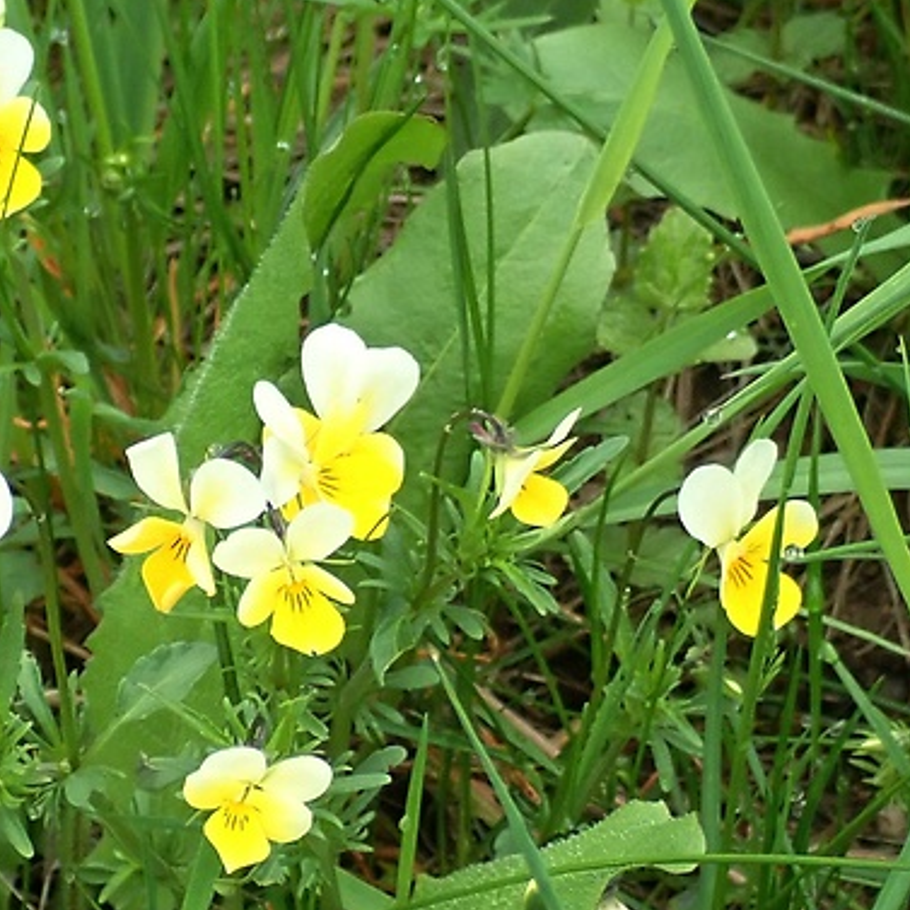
Between point (698, 503) and point (394, 281), the object deeper in the scene is point (394, 281).
From where the picture was taken, point (889, 428) is about 450 mm away.
Going straight from point (394, 281) to the broad green leaf at pixel (689, 138) covers 80 mm.
The straight-line distance between point (698, 503) and point (889, 428) is 138 mm.
The offset in depth of the broad green leaf at pixel (689, 138) relative to point (302, 561) is 152 mm.
